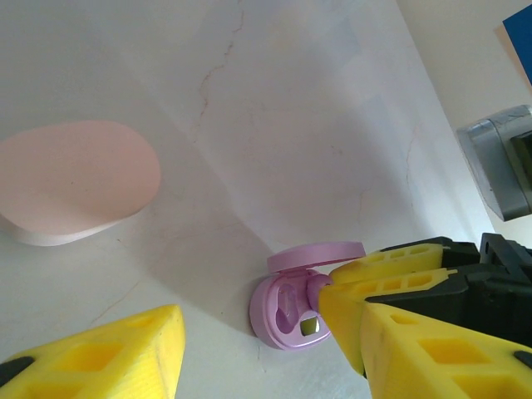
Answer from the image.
Which horizontal and vertical shift centers the end effector on the closed pink case located at (76, 178)?
[A] left: 68 mm, then down: 30 mm
[B] right: 68 mm, then up: 30 mm
[C] right: 68 mm, then down: 30 mm
[D] left: 68 mm, then up: 30 mm
-> D
What left-right shift would put the TCP in line with the open purple case located at (293, 310)?
-> right: 12 mm
From the tips of the fingers, how far forward along the approach axis is the open purple case located at (293, 310)?
[A] 32 mm
[B] 62 mm
-> B
The closed pink case located at (76, 178): how far in front of the fingers, along the direction the hand points?
[A] 25 mm
[B] 35 mm
-> B
